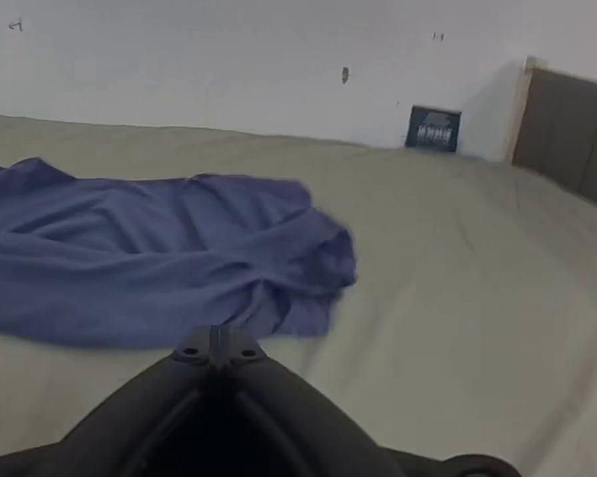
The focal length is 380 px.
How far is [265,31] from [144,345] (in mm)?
876

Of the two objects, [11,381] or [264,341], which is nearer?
[11,381]

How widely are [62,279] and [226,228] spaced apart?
0.661 feet

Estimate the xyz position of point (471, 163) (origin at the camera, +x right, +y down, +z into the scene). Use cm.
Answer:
(49.8, -19.3, 100.8)

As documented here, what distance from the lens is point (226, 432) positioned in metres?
0.091

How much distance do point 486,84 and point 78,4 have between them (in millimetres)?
1253

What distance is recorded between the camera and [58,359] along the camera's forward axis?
0.863 feet

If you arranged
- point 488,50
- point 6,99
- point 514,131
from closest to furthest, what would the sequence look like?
point 6,99 → point 488,50 → point 514,131

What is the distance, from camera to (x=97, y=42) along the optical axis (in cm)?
82.8

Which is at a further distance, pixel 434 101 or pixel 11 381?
pixel 434 101

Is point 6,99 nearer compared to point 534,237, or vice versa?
point 534,237

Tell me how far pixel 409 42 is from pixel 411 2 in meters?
0.118

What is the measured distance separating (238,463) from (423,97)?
1.138 metres

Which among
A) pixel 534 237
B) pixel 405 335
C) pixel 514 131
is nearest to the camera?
pixel 405 335

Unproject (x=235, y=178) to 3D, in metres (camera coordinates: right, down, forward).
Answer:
(-0.090, -0.086, 0.530)

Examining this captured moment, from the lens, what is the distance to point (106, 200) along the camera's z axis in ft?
1.514

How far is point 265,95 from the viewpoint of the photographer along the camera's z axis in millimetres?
980

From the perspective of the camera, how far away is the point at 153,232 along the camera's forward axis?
42.5 cm

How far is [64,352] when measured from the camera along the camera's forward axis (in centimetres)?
27.1

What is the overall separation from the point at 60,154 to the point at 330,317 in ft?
1.965

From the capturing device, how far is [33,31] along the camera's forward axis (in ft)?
2.528

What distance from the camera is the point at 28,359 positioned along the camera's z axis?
9.90 inches

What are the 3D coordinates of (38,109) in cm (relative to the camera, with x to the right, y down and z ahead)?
(-76.8, -36.2, 88.8)
